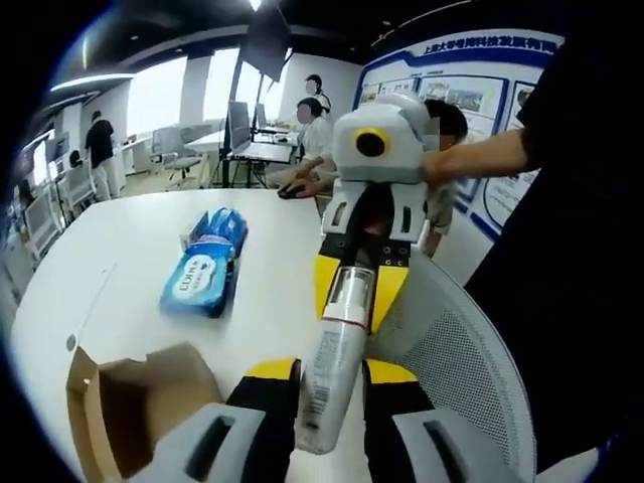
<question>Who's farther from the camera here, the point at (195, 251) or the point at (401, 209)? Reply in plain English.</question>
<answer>The point at (195, 251) is further.</answer>
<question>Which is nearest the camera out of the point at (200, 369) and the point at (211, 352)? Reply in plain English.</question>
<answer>The point at (200, 369) is nearer the lens.</answer>
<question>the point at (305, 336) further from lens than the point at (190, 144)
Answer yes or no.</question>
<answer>No.</answer>
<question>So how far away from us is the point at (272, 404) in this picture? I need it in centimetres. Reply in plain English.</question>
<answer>Close to 6.2 cm.</answer>
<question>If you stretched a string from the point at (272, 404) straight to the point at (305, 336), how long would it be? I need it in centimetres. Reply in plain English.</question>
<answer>Best guess: 27.2 cm.</answer>
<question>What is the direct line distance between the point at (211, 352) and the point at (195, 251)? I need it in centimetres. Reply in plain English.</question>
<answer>approx 21.0 cm</answer>
